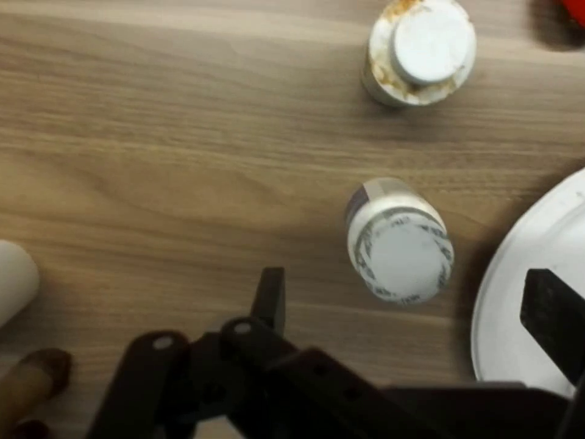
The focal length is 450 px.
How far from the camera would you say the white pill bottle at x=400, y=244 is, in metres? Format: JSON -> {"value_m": 0.177}
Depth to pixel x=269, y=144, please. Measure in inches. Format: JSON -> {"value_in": 10.2}
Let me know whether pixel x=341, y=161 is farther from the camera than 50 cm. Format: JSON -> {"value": false}
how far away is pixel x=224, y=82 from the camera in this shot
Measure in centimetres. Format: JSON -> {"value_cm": 25.4}
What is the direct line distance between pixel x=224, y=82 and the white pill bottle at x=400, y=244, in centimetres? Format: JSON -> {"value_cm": 14.1}
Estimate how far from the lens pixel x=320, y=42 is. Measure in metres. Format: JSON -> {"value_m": 0.244}
